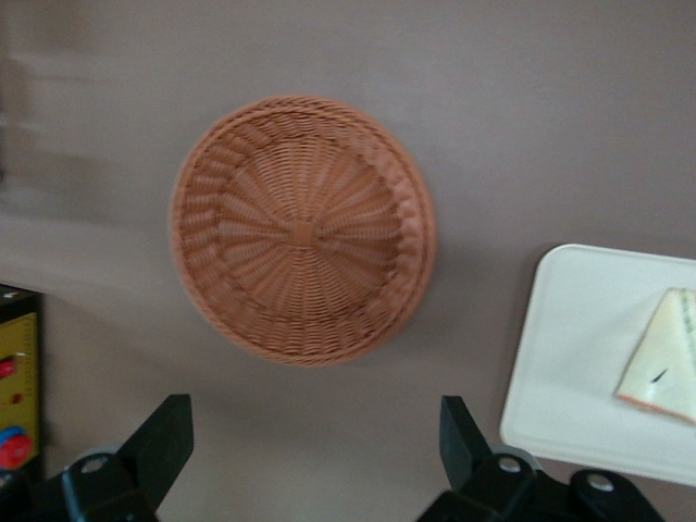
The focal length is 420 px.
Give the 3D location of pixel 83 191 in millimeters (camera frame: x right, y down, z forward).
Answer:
(-344, -96, 539)

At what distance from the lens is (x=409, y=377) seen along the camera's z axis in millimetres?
527

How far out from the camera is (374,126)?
1.359 feet

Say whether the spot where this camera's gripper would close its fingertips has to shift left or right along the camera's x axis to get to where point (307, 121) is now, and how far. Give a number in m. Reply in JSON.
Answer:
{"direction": "left", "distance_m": 0.034}

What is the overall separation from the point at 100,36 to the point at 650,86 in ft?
1.986

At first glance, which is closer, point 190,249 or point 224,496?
point 190,249

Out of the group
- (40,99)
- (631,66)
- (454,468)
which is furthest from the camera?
(40,99)

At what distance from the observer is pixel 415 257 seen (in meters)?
0.448

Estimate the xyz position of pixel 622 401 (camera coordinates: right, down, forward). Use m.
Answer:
(0.318, 0.158, 0.491)

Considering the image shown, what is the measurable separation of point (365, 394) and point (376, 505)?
0.168 metres

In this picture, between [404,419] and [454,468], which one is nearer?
[454,468]

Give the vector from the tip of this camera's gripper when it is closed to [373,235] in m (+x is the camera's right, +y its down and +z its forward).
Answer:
(0.038, -0.088, 0.319)

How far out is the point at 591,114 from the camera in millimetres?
434

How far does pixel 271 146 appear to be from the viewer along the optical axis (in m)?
0.477

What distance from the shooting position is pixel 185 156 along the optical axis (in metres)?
0.508

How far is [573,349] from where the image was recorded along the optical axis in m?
0.486

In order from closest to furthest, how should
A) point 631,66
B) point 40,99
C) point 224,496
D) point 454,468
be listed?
point 454,468 < point 631,66 < point 40,99 < point 224,496

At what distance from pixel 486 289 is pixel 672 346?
212 mm

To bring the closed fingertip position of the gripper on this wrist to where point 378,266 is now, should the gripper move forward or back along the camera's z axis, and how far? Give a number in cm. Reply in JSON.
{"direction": "forward", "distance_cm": 32.6}

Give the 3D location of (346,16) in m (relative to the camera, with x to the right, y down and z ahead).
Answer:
(-0.005, -0.267, 0.449)

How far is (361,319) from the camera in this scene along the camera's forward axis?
0.491m

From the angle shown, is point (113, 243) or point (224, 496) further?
point (224, 496)

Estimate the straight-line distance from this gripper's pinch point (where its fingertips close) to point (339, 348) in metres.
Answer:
0.323

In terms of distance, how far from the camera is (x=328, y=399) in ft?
1.807

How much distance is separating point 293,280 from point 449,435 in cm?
39.3

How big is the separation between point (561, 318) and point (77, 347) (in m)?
0.639

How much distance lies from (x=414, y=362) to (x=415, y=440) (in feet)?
0.361
